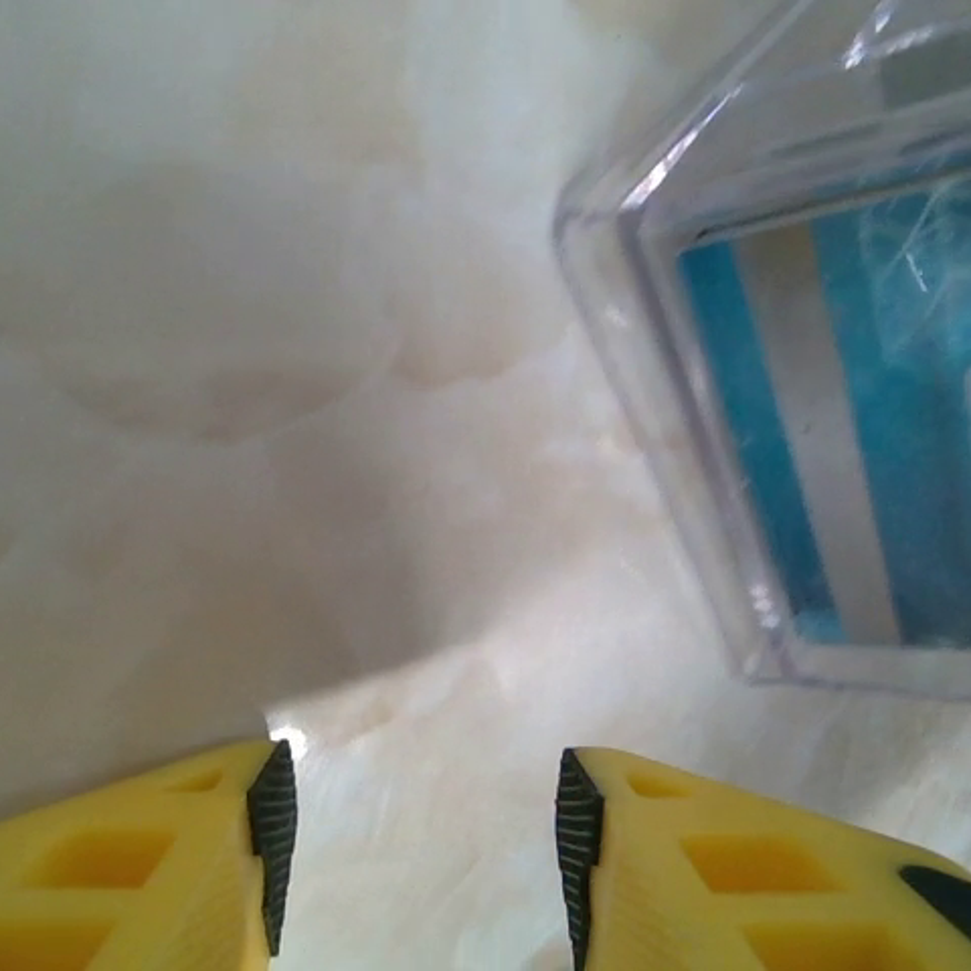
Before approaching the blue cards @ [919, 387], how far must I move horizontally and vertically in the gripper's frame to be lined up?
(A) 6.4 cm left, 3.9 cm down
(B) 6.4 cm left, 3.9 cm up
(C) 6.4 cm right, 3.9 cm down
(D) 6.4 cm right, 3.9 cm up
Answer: D
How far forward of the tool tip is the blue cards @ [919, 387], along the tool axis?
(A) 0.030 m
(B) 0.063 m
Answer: A
